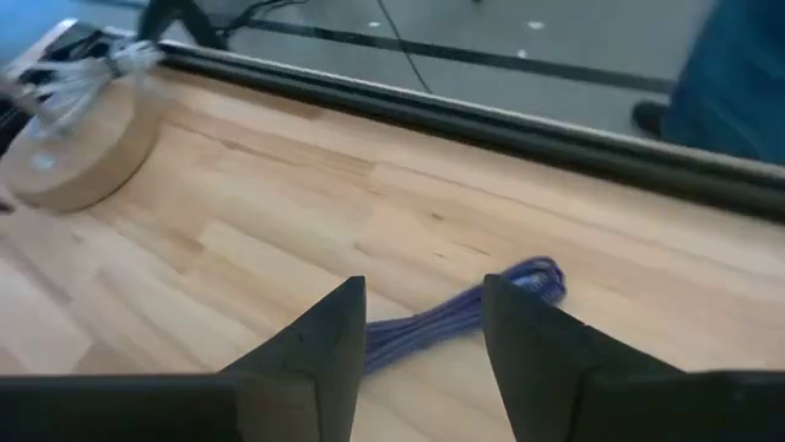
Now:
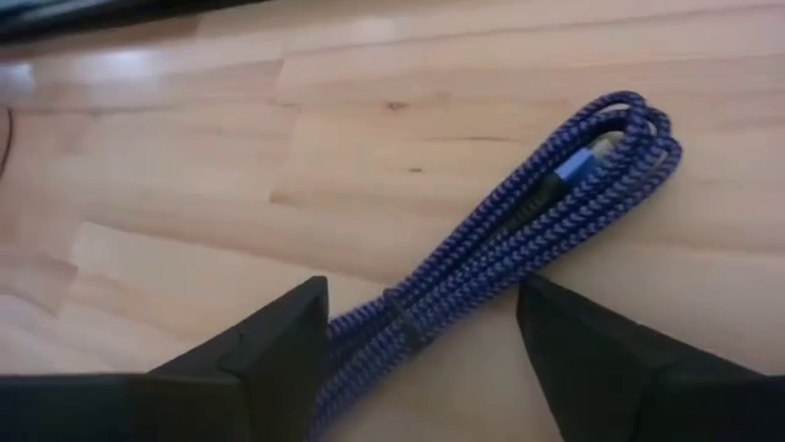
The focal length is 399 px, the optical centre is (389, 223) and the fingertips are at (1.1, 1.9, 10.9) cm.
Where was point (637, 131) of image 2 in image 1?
[551, 277]
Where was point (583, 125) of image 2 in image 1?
[529, 266]
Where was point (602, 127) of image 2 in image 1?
[537, 270]
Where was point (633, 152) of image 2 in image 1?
[547, 285]
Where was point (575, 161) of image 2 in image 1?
[522, 280]
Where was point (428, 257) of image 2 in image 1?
[441, 304]
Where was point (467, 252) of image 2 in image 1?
[461, 308]
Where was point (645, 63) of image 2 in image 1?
[566, 240]
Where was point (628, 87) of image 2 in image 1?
[551, 253]
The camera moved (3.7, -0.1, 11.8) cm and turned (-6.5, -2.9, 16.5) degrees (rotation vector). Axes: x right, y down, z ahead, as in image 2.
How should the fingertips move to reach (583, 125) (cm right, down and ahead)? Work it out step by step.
Same point in image 1: (529, 266)
Lens distortion: small
Without the rotation = (529, 266) rotated by (6.5, 2.9, -16.5) degrees = (552, 176)
Parallax in y = 176 − 125 = 51 px
Pixels from centre = 176 − 223 = -47 px
Depth = (focal length × move down − pixels from centre × move ahead) ÷ parallax = (399 × (-0.1) − (-47) × 11.8) ÷ 51 = (-39.9 − (-554.6)) ÷ 51 = 514.7 ÷ 51 = 10.1 cm
Right of the camera = (x − centre x) × depth ÷ focal length = (583 − 389) × 10.1 ÷ 399 = 4.9 cm
Down from the camera = (y − centre y) × depth ÷ focal length = (125 − 223) × 10.1 ÷ 399 = -2.5 cm
From the fingertips = (right, down, depth) − fingertips = (4.9, -2.5, 10.1) − (1.1, 1.9, 10.9) = (3.8, -4.4, -0.8) cm
Between the fingers? no
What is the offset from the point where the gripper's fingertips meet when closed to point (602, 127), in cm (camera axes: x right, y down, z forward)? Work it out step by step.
Same point in image 1: (537, 270)
Lens distortion: too large to triangulate
Depth by eye ≈ 10.4 cm
Right of the camera = (x − centre x) × depth ÷ focal length = (602 − 389) × 10.4 ÷ 399 = 5.6 cm
Down from the camera = (y − centre y) × depth ÷ focal length = (127 − 223) × 10.4 ÷ 399 = -2.5 cm
From the fingertips = (right, down, depth) − fingertips = (5.6, -2.5, 10.4) − (1.1, 1.9, 10.9) = (4.5, -4.4, -0.5) cm
Between the fingers? no
